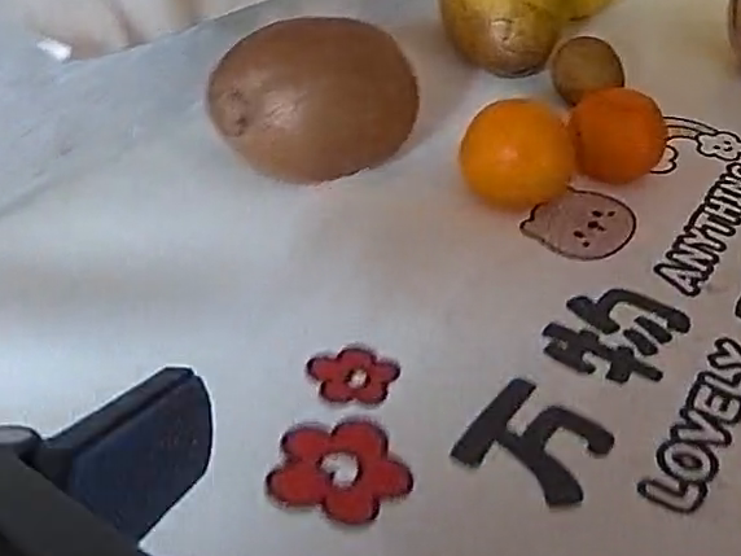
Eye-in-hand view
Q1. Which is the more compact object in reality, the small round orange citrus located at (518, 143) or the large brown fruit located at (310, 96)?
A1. small round orange citrus

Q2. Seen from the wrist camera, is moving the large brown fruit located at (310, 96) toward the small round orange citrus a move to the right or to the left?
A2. right

